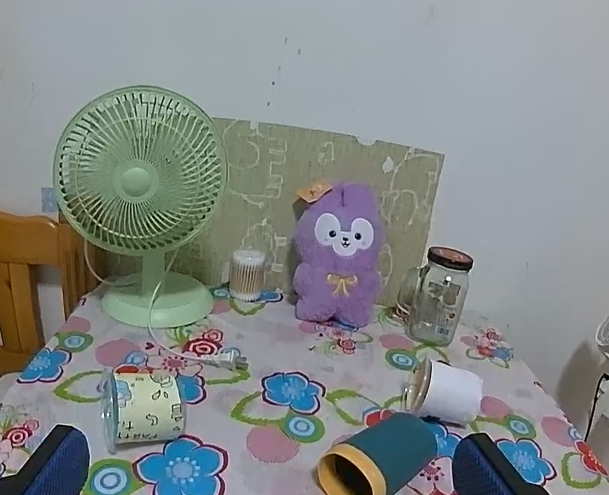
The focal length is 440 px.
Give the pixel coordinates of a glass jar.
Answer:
(443, 295)

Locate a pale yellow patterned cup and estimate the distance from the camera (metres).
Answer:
[143, 411], 0.340 metres

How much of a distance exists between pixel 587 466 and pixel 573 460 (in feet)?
0.069

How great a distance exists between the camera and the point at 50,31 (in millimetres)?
592

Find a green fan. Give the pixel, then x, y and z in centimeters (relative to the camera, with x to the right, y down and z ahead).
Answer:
(143, 195), at (-18.6, -6.4, 48.4)

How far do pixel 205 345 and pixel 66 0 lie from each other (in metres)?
0.620

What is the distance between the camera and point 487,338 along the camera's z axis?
702 mm

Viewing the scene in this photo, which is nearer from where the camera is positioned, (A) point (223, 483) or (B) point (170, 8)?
(A) point (223, 483)

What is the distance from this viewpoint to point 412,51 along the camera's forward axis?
2.182 ft

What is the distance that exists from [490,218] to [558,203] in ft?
0.531

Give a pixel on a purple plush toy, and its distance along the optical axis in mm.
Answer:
(339, 256), 653 mm

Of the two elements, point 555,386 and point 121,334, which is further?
point 555,386

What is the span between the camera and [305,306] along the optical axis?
66.9 cm

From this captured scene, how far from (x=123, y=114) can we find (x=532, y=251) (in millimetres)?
748

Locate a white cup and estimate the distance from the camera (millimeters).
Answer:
[446, 389], 442 millimeters

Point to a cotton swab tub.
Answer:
(250,275)

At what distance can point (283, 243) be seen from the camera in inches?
29.33

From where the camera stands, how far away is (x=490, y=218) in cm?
75.9

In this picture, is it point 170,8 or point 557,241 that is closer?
point 170,8

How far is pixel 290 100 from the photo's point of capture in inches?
26.63

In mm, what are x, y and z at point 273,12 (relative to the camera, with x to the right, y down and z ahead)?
(-42, -378, 630)

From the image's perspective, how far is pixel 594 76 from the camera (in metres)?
0.688

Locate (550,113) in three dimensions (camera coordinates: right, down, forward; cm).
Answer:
(46.5, -26.4, 70.8)
